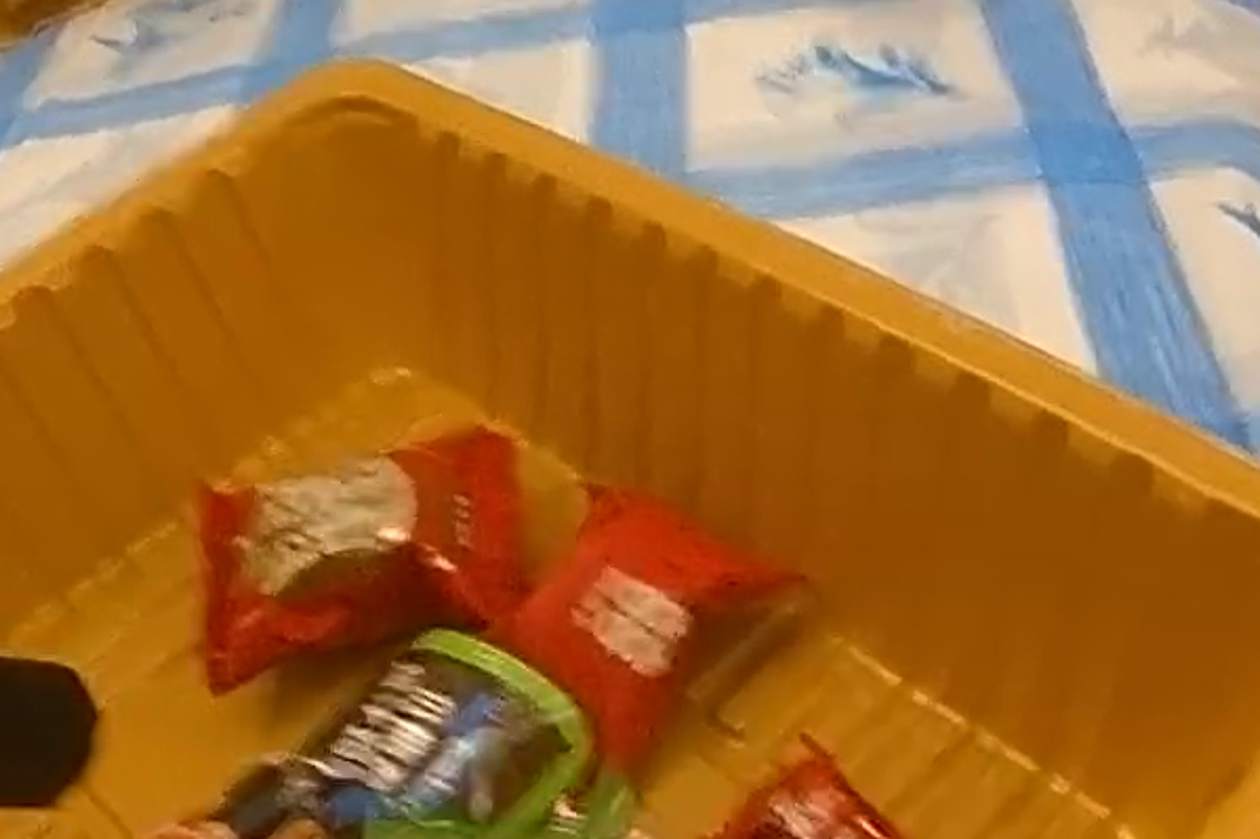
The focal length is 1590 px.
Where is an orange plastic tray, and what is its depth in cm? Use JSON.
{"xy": [1099, 650], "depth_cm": 24.3}
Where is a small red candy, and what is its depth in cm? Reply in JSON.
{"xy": [806, 831], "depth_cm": 24.1}
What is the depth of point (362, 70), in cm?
35.2
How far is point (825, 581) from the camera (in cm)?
29.0
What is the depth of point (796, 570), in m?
0.29
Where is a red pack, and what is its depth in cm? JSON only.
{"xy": [375, 545], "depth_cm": 29.5}
